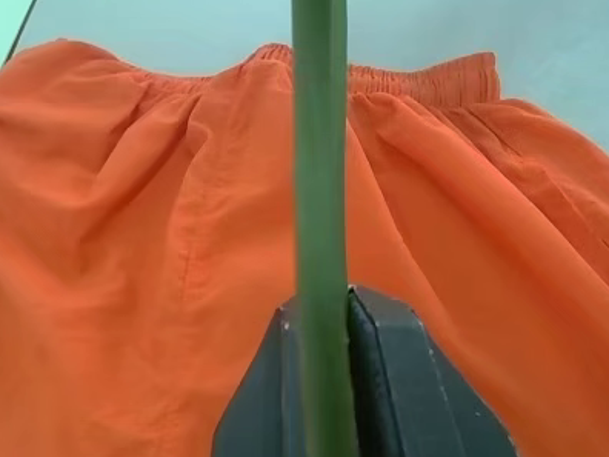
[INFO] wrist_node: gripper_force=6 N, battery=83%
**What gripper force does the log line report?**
6 N

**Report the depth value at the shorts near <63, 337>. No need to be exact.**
About 22 centimeters.

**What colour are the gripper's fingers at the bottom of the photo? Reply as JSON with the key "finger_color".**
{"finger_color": "dark grey"}

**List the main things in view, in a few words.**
Orange shorts, green vertical strip, dark grey gripper, pale blue surface

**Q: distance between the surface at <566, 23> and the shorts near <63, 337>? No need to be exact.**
About 33 centimeters.

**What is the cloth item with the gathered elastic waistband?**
A pair of shorts

